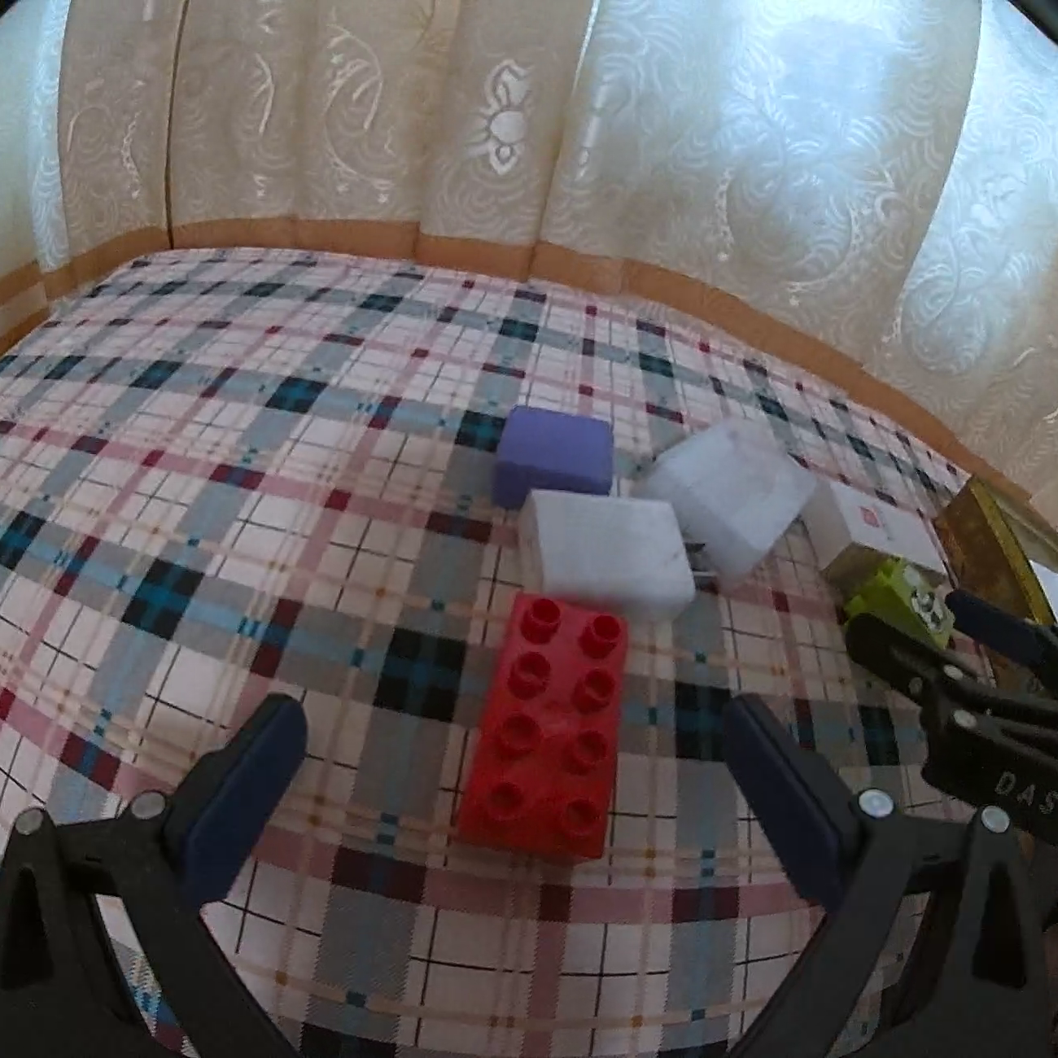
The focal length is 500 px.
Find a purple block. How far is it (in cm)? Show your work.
Location: (546, 449)
Edges: (496, 455), (613, 470)
Size in pixels = sqrt((613 - 496)**2 + (470 - 455)**2) = 118 px
Physical size ~ 3.9 cm
Depth = focal length * physical size / size in pixels = 500 * 3.9 / 118 = 16.5 cm
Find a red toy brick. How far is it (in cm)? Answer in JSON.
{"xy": [541, 780], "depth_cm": 9.7}
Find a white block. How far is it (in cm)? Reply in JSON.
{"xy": [736, 490], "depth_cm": 17.7}
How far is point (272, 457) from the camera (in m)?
0.17
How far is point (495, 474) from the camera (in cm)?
16.3
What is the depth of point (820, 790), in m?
0.07
